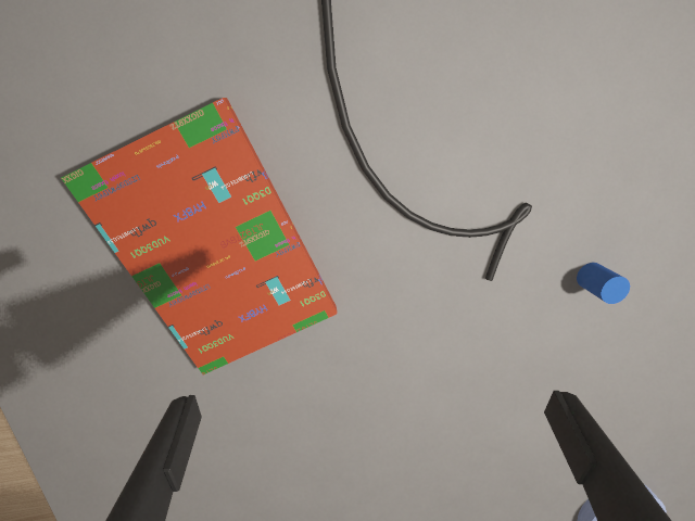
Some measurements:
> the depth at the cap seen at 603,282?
0.328 m
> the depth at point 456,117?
0.301 m
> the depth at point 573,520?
0.468 m
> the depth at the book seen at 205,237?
0.297 m
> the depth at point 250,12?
0.265 m
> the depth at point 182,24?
0.263 m
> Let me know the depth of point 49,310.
0.319 m
